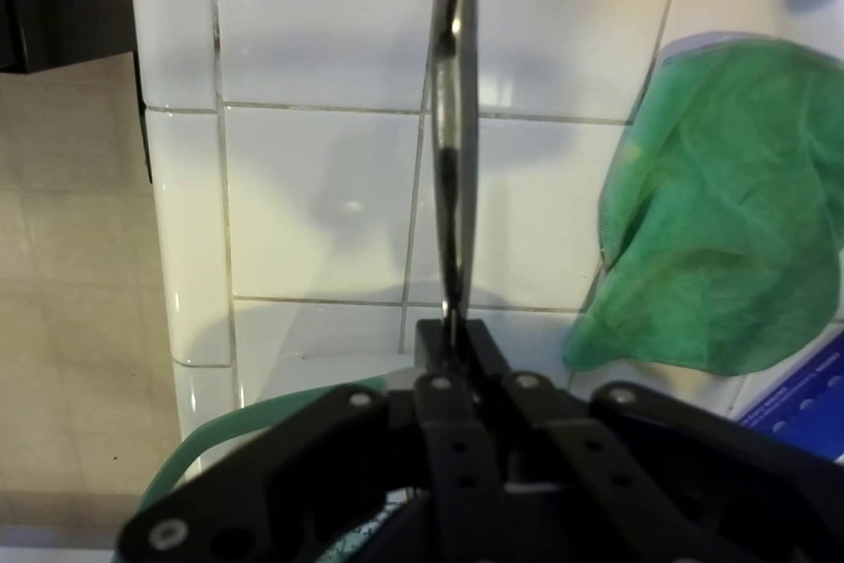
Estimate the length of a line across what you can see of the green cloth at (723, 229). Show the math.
Real span ≈ 18.2 cm
Endpoints: (691, 368), (769, 37)
Span in the image = √((769 − 691)² + (368 − 37)²) = 340 px
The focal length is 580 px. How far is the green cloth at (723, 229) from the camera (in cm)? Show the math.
Distance = focal length × real span / span in the image = 580 × 18.2 / 340 = 31.0 cm
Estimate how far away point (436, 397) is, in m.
0.12
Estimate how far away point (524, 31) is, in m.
0.28
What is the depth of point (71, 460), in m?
1.67
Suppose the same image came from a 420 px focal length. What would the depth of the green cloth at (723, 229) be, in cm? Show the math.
Distance = focal length × real span / span in the image = 420 × 18.2 / 340 = 22.5 cm
